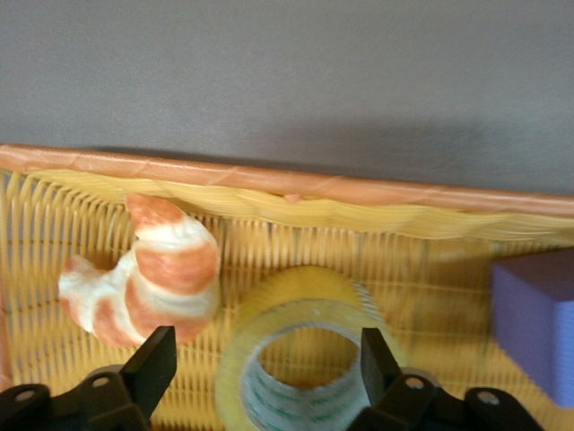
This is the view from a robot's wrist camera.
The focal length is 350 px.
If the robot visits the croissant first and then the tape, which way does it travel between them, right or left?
Right
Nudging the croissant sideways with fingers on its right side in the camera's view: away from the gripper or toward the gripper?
Away from the gripper
